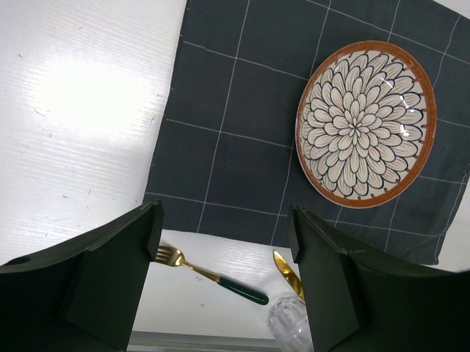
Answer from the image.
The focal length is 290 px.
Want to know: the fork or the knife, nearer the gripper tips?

The fork

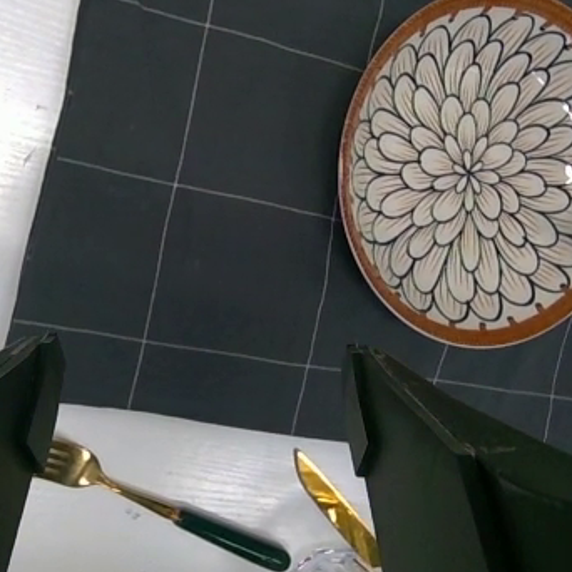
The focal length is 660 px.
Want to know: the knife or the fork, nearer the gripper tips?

The fork

